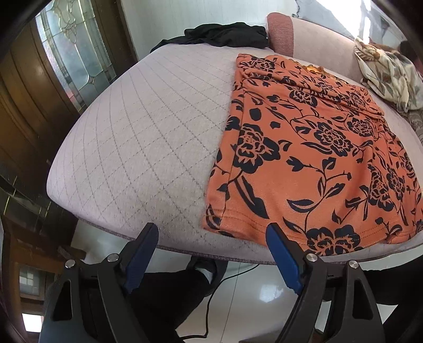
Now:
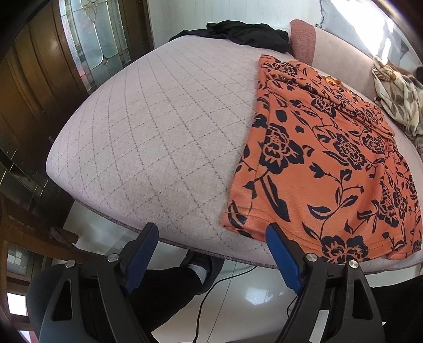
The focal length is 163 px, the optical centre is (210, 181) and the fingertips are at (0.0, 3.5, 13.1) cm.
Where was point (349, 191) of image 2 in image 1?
[334, 180]
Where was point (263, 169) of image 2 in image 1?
[236, 171]
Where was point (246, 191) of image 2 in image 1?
[219, 194]
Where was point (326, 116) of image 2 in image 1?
[306, 106]
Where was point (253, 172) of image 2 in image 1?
[226, 174]
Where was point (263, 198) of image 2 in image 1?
[237, 199]
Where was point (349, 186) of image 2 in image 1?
[334, 175]
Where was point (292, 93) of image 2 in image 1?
[268, 89]
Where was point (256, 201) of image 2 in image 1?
[229, 202]
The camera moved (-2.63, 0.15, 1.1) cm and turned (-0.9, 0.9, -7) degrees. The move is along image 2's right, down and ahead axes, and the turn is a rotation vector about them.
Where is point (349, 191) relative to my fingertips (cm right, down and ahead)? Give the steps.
Same point in image 1: (334, 180)
Lens distortion: too large to triangulate
Estimated depth ~ 14.6 cm
Right of the camera ~ 17.1 cm
Down from the camera ~ 1.3 cm
Offset = (right, down, depth) - fingertips = (17.1, 1.3, 14.6) - (0.0, 3.5, 13.1) = (17.1, -2.2, 1.5) cm
Between the fingers? no
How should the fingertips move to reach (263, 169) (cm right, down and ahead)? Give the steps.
Same point in image 1: (236, 171)
Lens distortion: small
Corrected for the turn = (236, 171) rotated by (0.9, -0.9, 7) degrees = (235, 172)
Shift in x = 235 - 263 = -28 px
Pixels from centre = 235 - 210 = 25 px
Depth = (focal length * move right - pixels from centre * move ahead) / shift = (163 * (-2.63) - 25 * 1.1) / (-28) = (-428.69 - 27.5) / (-28) = -456.19 / (-28) = 16.3 cm
Right of the camera = (x - centre x) * depth / focal length = (263 - 210) * 16.3 / 163 = 5.3 cm
Down from the camera = (y - centre y) * depth / focal length = (169 - 181) * 16.3 / 163 = -1.2 cm
Offset = (right, down, depth) - fingertips = (5.3, -1.2, 16.3) - (0.0, 3.5, 13.1) = (5.3, -4.7, 3.2) cm
Between the fingers? no
